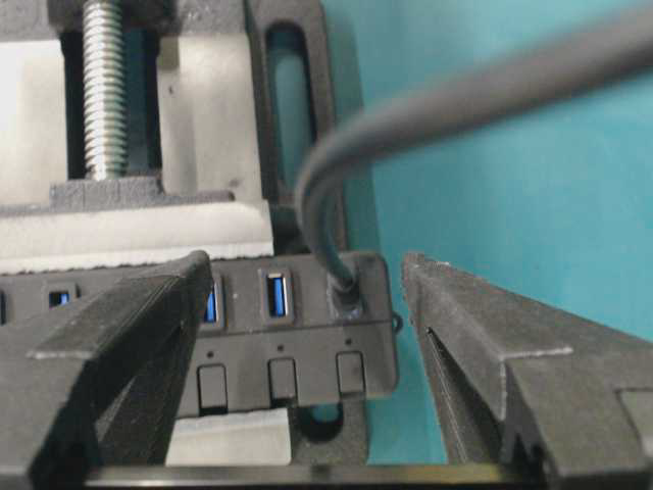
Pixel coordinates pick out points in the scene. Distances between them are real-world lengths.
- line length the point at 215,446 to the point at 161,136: 4.2 inches.
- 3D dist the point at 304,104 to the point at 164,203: 3.5 inches.
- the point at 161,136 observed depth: 9.0 inches.
